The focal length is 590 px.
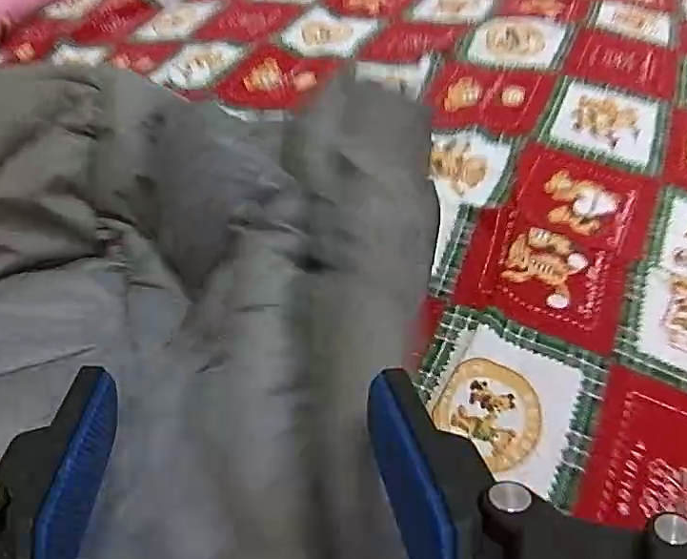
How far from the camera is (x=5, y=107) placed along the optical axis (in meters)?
0.219

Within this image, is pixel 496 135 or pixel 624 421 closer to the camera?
pixel 624 421

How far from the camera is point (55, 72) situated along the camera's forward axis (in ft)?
0.736

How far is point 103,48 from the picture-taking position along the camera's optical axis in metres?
0.585

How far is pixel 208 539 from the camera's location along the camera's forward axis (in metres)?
0.117

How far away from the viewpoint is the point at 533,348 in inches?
10.58

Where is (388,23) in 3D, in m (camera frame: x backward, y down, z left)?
(-0.545, -0.251, -0.051)

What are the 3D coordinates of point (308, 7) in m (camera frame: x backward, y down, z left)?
(-0.580, -0.289, 0.030)

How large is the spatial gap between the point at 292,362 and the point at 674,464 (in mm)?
183

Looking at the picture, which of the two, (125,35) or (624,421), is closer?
(624,421)

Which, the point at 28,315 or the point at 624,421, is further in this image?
the point at 624,421

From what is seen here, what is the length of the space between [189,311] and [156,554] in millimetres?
89

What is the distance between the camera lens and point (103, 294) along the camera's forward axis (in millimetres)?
190

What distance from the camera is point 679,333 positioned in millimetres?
262

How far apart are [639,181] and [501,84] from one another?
0.143m

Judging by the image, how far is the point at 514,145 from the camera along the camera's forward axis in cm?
37.6

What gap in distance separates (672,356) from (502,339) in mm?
89

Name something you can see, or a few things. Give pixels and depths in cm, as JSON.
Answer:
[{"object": "jacket", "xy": [82, 259], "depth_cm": 20.6}]
